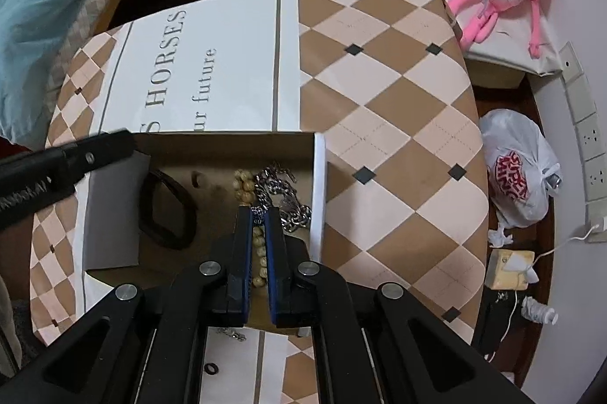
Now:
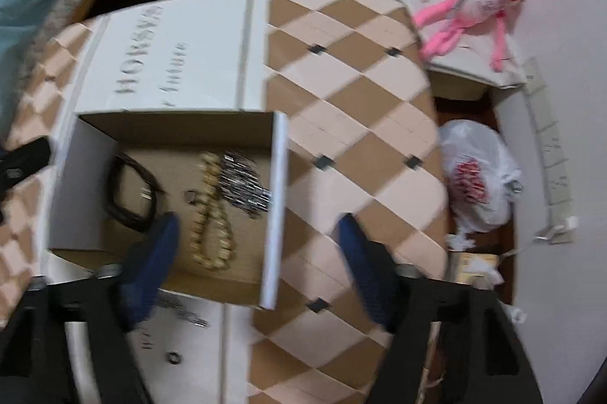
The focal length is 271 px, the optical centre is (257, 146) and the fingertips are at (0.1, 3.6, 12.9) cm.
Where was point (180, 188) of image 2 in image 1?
[215, 205]
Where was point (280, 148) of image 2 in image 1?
[320, 169]
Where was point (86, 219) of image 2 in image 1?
[121, 236]
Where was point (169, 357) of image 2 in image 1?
[207, 368]
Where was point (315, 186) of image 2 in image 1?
[356, 201]
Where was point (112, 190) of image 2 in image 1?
[146, 208]
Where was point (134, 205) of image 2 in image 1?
[168, 223]
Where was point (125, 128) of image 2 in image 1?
[158, 145]
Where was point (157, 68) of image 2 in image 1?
[186, 77]
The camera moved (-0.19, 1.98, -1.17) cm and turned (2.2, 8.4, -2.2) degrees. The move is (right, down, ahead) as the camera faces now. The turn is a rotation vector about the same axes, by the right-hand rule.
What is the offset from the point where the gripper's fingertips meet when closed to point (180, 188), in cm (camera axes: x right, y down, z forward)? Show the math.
Same point in image 1: (215, 205)
Lens distortion: small
Corrected for the turn = (215, 205) rotated by (-2.2, -8.4, 2.2) degrees = (170, 216)
Disparity in y = 216 - 188 = 28 px
Pixels from centre = 216 - 146 = 70 px
Depth = (focal length × move down - pixels from centre × move ahead) / disparity = (271 × 1.98 - 70 × (-1.17)) / 28 = (536.58 - (-81.9)) / 28 = 618.48 / 28 = 22.1 cm
Right of the camera ≈ -6.6 cm
Down from the camera ≈ 3.6 cm
Offset = (right, down, depth) - fingertips = (-6.6, 3.6, 22.1) - (0.1, 3.6, 12.9) = (-6.7, 0.0, 9.2) cm
Between the fingers? no
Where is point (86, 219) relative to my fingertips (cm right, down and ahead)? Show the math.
Same point in image 1: (121, 236)
Lens distortion: large, but it mostly cancels out here
Corrected for the turn = (121, 236) rotated by (-2.2, -8.4, 2.2) degrees = (60, 250)
Disparity in y = 250 - 219 = 31 px
Pixels from centre = 250 - 146 = 104 px
Depth = (focal length × move down - pixels from centre × move ahead) / disparity = (271 × 1.98 - 104 × (-1.17)) / 31 = (536.58 - (-121.68)) / 31 = 658.26 / 31 = 21.2 cm
Right of the camera ≈ -16.3 cm
Down from the camera ≈ 6.9 cm
Offset = (right, down, depth) - fingertips = (-16.3, 6.9, 21.2) - (0.1, 3.6, 12.9) = (-16.4, 3.3, 8.3) cm
Between the fingers? no
